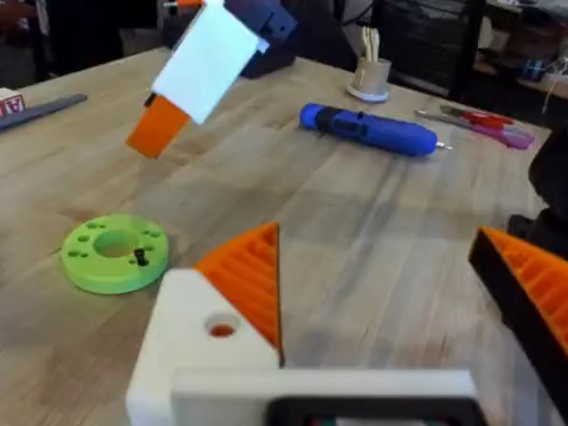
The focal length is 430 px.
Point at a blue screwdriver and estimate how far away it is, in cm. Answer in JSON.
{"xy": [404, 137], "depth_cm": 62.2}
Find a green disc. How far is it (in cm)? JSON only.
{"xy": [104, 270], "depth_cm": 35.3}
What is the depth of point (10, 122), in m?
0.55
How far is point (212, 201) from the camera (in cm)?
48.4
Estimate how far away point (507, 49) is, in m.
1.79
